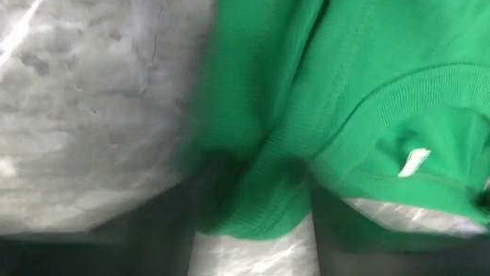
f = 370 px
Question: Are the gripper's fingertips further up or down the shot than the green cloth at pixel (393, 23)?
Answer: In the shot, the gripper's fingertips appear further down.

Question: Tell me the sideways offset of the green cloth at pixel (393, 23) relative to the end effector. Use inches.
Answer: Estimate: 2.2 inches right.

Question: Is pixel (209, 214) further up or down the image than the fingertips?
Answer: In the image, pixel (209, 214) appears further down.

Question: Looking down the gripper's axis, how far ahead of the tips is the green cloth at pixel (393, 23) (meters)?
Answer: 0.046 meters more.

